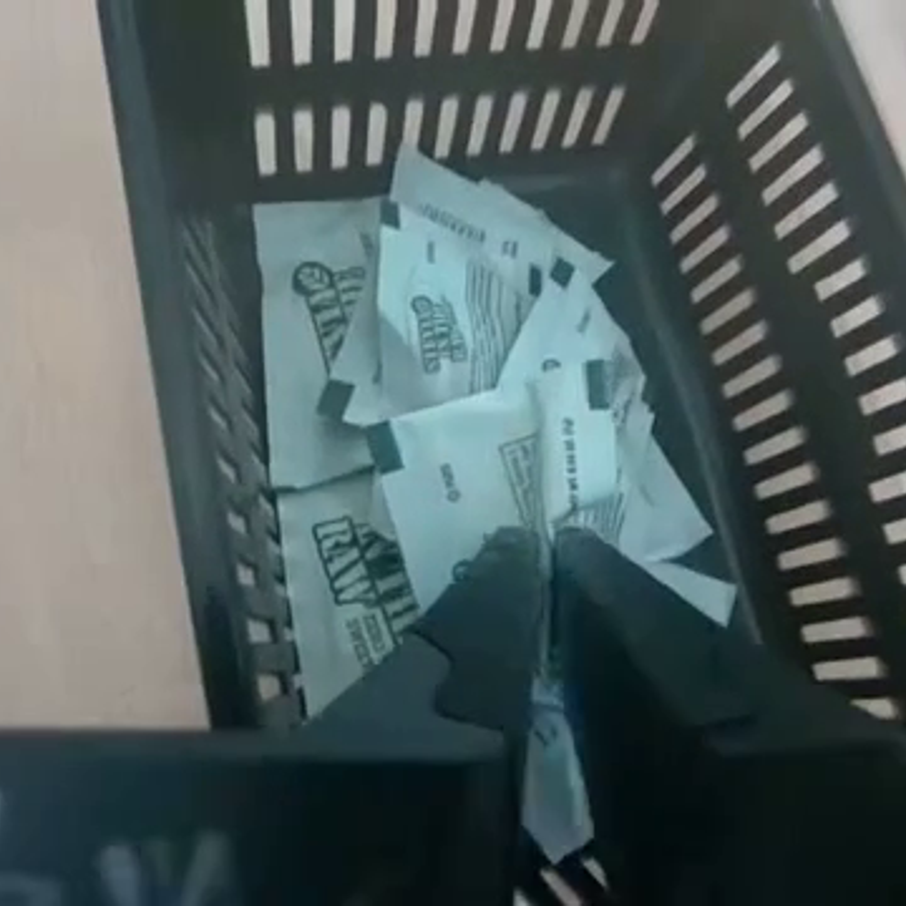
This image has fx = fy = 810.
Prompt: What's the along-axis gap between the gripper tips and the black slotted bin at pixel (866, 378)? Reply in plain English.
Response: Along where the gripper points, the separation between its tips and the black slotted bin at pixel (866, 378) is 3.2 centimetres.

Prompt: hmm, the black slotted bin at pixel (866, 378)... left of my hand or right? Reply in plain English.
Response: For alignment with the black slotted bin at pixel (866, 378), the direction of travel is right.

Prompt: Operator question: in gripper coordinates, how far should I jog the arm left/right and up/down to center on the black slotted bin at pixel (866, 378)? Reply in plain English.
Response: To center the black slotted bin at pixel (866, 378) on the tool axis, the gripper moves 5.5 centimetres right and 2.1 centimetres up.

